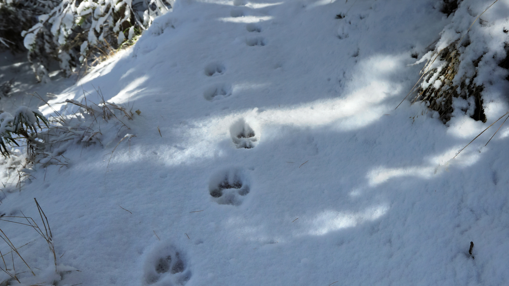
> Between the point at <221, 174> and the dry grass blade at <50, 234>, which is at greater depth? Reply in plain English.
That would be the point at <221, 174>.
> Between the point at <260, 220> and the point at <340, 65>, which is at greater depth? Reply in plain English.
That would be the point at <340, 65>.
> Compute the depth of the dried grass clump at <449, 85> in camera coordinates. No need to be exact. Reply in plain English.
Roughly 94 cm from the viewpoint.
> Could you estimate how far the point at <305, 220> is from the camera? No need to be exact. Reply in plain English.
94 cm.
> Can you estimate how far the point at <305, 220> is from the dried grass clump at <449, 85>? No need to be exact. Reply in plain English.
Around 58 cm.
> Distance between the dry grass blade at <50, 234> and the point at <221, 174> please
No need to be exact. Reply in plain English.
Close to 51 cm.
